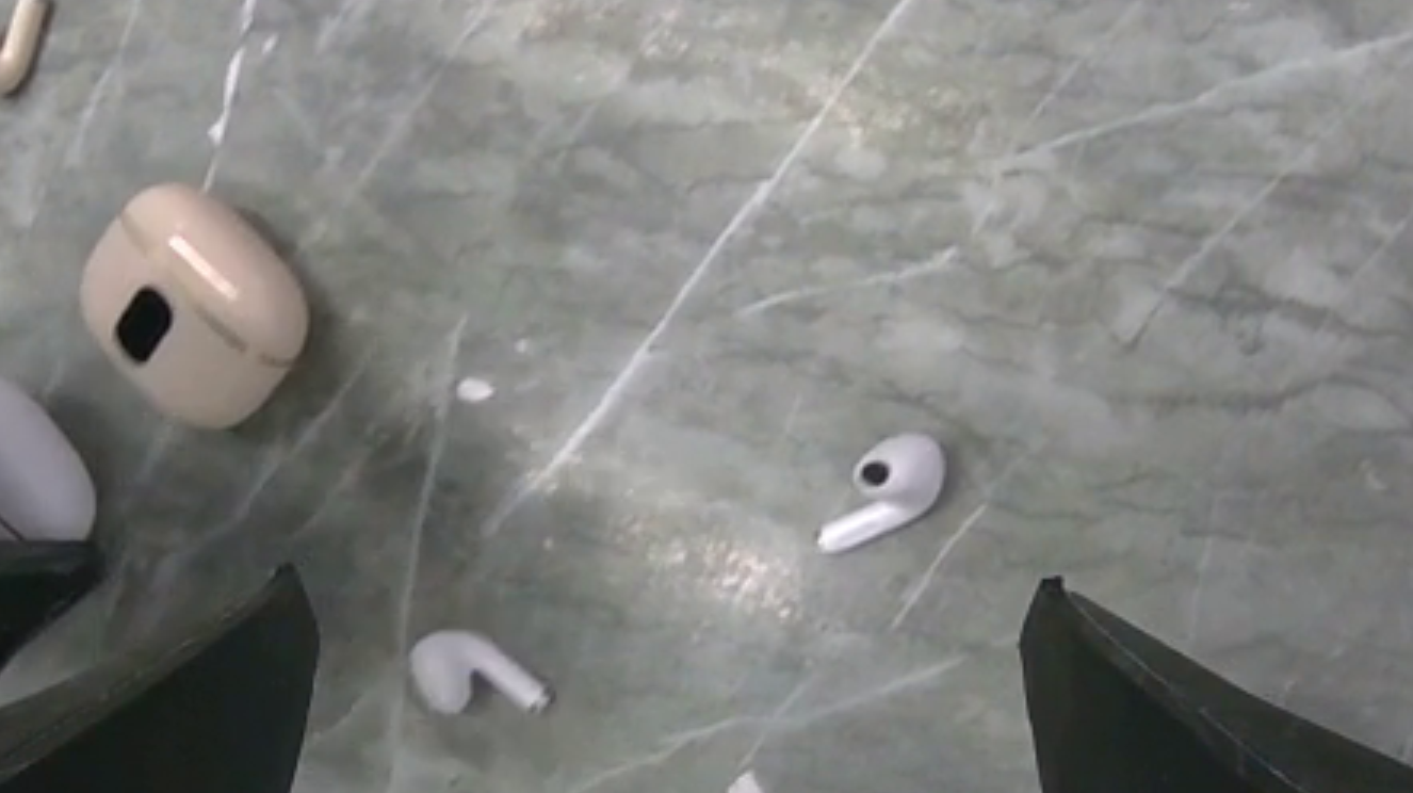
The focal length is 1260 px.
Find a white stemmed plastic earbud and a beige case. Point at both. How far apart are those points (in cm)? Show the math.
White stemmed plastic earbud: at (899, 471), depth ≈ 23.8 cm
Beige case: at (190, 302), depth ≈ 27.7 cm
Gap in the image plane ≈ 15.5 cm
Depth gap = 27.7 − 23.8 = 3.9 cm
Distance = √(gap in the image plane² + depth gap²) = √(15.5² + 3.9²) = 16.0 cm
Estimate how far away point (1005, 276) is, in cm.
24.4
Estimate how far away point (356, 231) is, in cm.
29.0
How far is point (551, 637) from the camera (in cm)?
28.1
